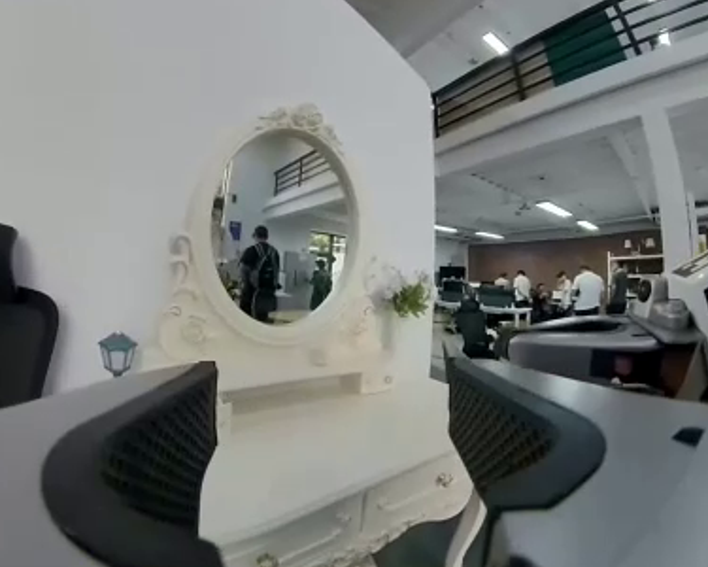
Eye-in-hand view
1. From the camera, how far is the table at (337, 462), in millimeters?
521mm
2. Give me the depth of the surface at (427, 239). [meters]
1.167m
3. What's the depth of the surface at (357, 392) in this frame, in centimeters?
81.9cm
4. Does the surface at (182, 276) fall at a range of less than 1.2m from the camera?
Yes
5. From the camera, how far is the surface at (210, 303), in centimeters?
65.6cm
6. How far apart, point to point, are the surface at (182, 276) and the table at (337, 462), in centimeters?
51.8cm
